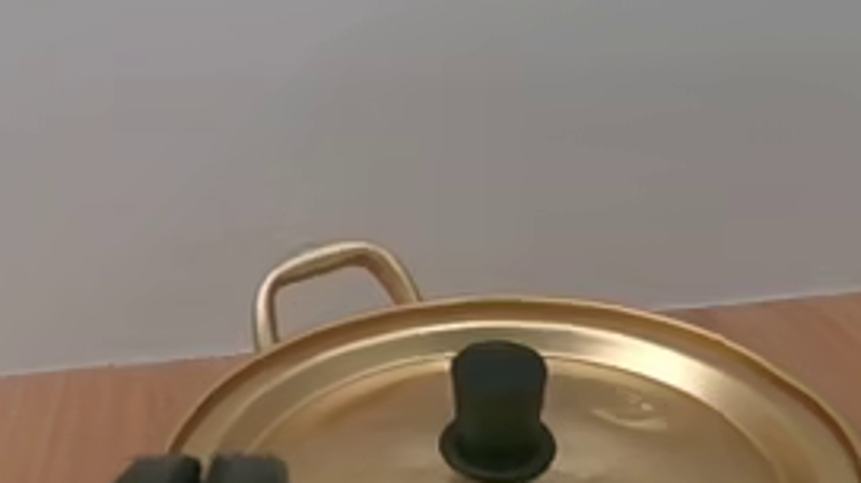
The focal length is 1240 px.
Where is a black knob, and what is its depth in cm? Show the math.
Position in the image: (497, 443)
Endpoints: (498, 341), (498, 481)
Apparent span = 481 - 341 = 140 px
Physical span ≈ 3.3 cm
Depth = focal length * physical span / apparent span = 1240 * 3.3 / 140 = 29.2 cm
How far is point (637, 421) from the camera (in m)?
0.320
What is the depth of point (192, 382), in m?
0.495
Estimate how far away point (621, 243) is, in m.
0.509
